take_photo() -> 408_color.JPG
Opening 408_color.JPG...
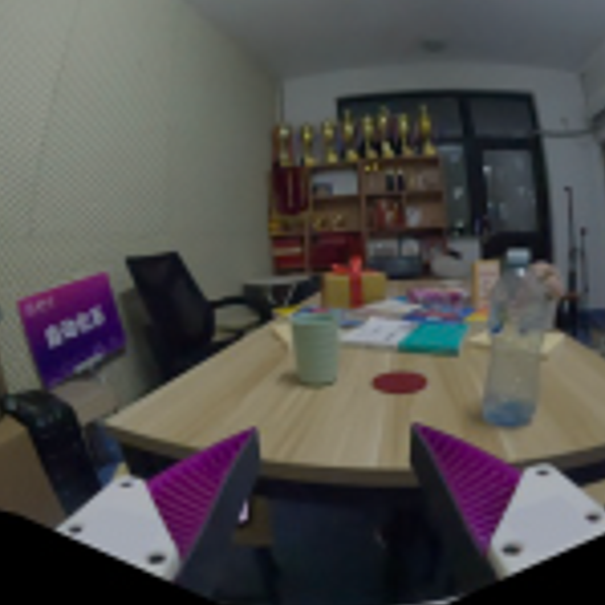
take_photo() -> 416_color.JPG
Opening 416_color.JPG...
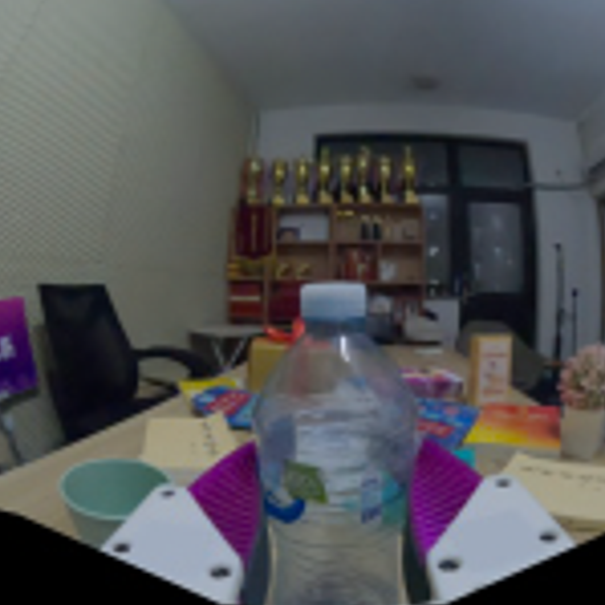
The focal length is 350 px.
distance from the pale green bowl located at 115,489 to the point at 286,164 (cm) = 365
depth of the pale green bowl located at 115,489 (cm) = 19
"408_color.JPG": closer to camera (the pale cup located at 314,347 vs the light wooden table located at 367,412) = light wooden table
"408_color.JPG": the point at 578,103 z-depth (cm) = 269
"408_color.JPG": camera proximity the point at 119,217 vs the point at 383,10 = point at 119,217
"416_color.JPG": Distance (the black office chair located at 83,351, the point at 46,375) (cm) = 41
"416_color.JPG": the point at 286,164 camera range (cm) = 349
